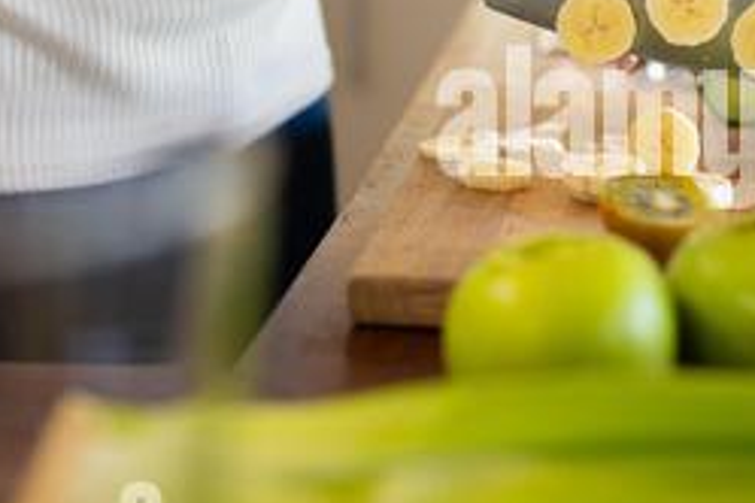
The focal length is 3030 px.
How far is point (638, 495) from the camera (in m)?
0.998
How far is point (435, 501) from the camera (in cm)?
99.7
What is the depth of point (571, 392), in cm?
100.6
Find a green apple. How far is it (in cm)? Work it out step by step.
Location: (562, 310)
Edges: (447, 316), (671, 301)
Size in the image = sqrt((671 - 447)^2 + (316 - 301)^2) = 225 px
Actual size ≈ 8.1 cm
Depth = focal length * actual size / size in the image = 3030 * 8.1 / 225 = 109.1 cm
